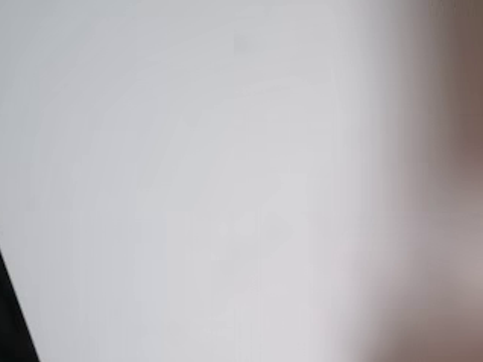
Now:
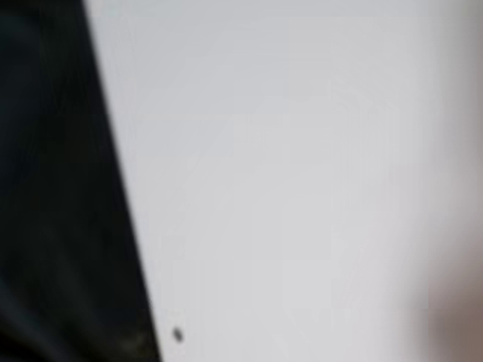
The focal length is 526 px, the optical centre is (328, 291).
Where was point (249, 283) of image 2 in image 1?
[136, 360]
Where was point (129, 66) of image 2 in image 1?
out of view
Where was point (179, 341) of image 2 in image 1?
out of view
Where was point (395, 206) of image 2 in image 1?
[264, 277]
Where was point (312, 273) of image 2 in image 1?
[195, 348]
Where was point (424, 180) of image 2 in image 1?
[287, 250]
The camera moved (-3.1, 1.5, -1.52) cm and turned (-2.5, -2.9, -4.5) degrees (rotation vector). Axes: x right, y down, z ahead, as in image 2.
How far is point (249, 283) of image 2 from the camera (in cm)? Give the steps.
In image 1: (136, 360)
Lens distortion: small
Without the rotation = (136, 360) rotated by (2.5, 2.9, 4.5) degrees = (163, 322)
Shift in x = 163 - 249 = -86 px
Pixels from centre = 163 - 328 = -165 px
Depth = (focal length · move right - pixels from centre · move ahead) / shift = (526 · (-3.1) - (-165) · (-1.52)) / (-86) = (-1630.6 - 250.8) / (-86) = -1881.4 / (-86) = 21.9 cm
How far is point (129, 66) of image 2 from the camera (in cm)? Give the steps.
In image 1: out of view, so can't triangulate
Estimated depth ≈ 20.9 cm
